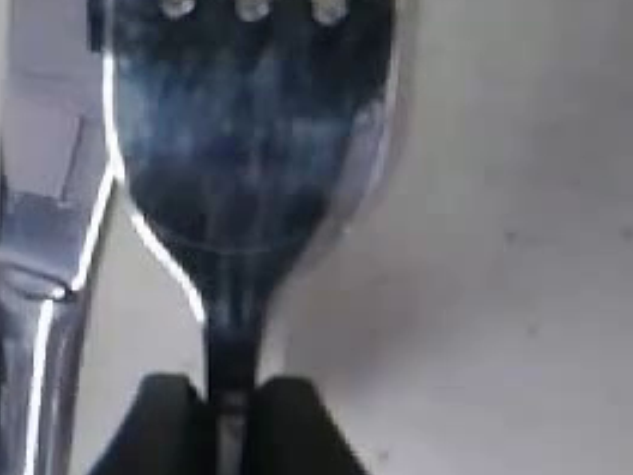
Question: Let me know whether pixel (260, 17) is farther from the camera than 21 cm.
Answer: No.

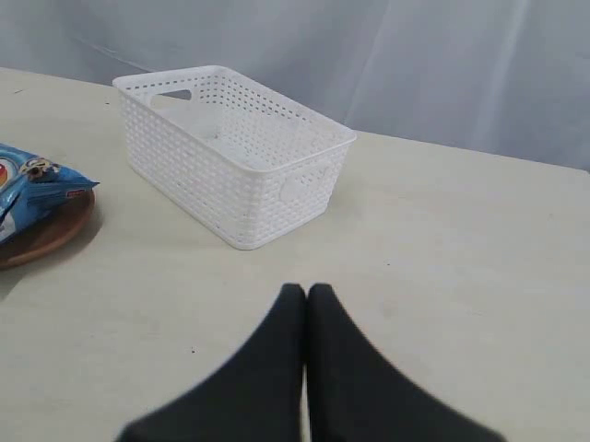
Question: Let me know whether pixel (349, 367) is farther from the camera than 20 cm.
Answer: No.

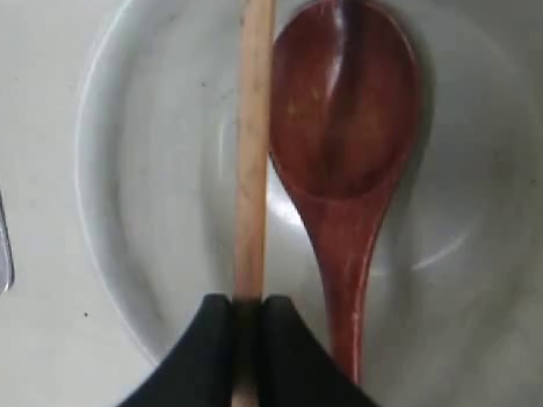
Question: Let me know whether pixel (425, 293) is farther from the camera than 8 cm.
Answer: Yes.

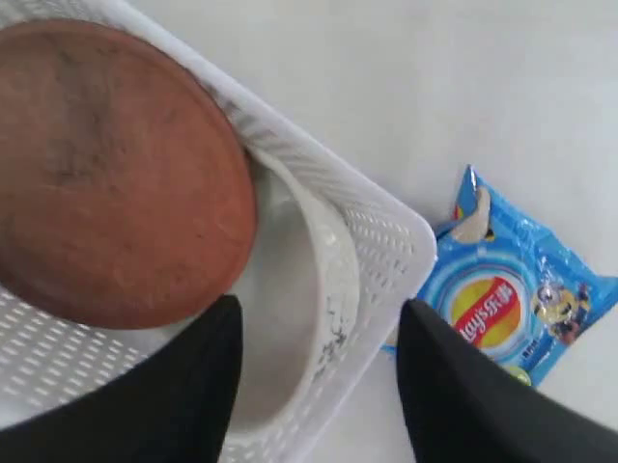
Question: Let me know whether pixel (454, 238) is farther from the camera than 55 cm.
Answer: No.

